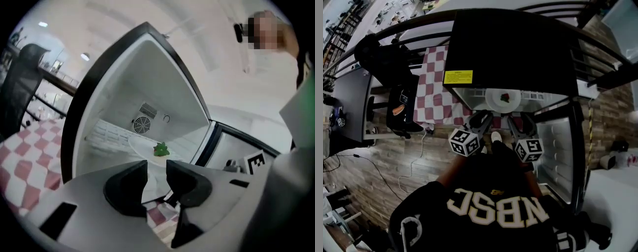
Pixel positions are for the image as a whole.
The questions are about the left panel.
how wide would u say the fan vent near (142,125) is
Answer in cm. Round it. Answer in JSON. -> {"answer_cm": 8}
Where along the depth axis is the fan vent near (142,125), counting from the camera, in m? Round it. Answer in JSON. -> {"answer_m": 0.33}
